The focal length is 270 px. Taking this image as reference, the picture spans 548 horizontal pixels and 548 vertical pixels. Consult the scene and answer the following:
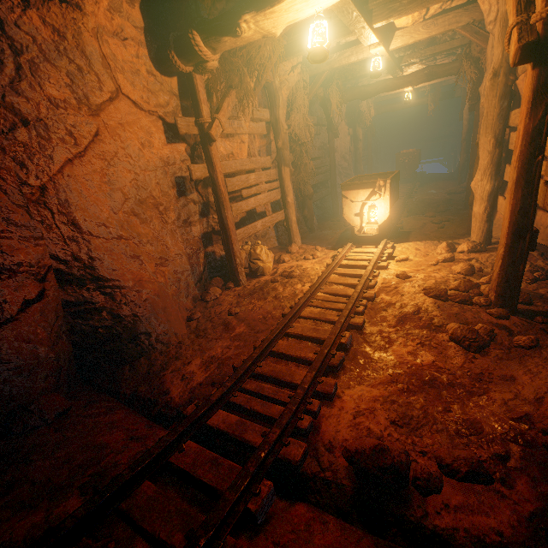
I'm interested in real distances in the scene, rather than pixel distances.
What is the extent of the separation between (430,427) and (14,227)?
14.2ft

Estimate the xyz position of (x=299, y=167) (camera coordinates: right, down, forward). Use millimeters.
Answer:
(701, -2961, 7609)

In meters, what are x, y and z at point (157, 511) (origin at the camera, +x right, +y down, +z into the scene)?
(-0.72, 1.46, 1.69)

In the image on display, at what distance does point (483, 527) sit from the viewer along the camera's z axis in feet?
5.22

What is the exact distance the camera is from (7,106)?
2777mm

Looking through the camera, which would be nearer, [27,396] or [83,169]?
[27,396]

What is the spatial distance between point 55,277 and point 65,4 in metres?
2.90

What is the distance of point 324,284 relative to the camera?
4.80 meters

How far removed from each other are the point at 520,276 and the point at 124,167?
5.15 metres

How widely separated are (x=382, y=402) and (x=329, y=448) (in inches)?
24.9

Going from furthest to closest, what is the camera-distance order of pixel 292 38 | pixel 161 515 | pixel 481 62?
pixel 481 62
pixel 292 38
pixel 161 515

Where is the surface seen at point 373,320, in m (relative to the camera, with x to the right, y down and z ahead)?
(1.39, 0.65, 3.80)

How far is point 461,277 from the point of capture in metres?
4.41

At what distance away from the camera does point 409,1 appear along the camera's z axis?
438 centimetres

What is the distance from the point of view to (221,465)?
1978 mm

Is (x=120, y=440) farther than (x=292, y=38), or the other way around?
(x=292, y=38)

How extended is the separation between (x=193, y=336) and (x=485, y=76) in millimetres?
7194

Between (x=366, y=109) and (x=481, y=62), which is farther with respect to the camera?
(x=366, y=109)

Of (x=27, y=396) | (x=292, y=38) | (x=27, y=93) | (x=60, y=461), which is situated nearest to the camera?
(x=60, y=461)

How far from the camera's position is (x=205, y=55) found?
3695 millimetres

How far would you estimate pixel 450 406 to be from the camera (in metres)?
2.39

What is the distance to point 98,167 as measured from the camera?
350 cm

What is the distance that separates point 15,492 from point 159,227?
11.4 ft
